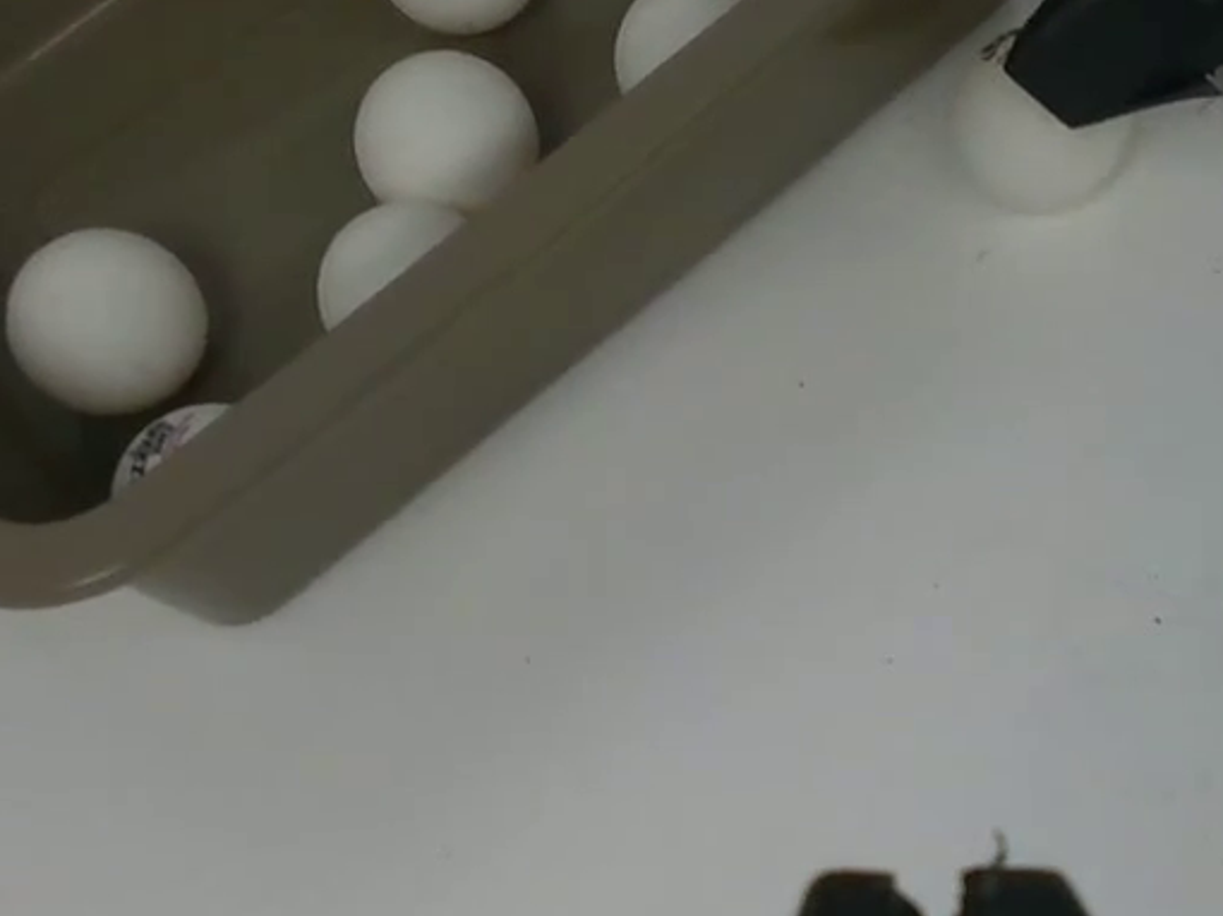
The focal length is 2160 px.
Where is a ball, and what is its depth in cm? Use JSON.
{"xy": [101, 315], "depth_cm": 45.8}
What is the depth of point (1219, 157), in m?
0.498
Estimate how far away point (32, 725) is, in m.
0.448
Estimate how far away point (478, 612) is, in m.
0.453
